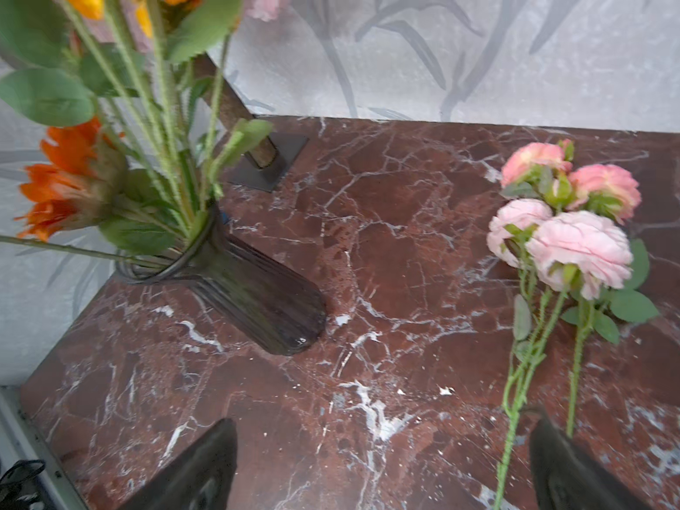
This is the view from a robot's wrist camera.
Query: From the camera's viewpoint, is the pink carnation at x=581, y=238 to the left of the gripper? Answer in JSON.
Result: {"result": false}
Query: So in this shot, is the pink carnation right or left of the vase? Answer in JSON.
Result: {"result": "right"}
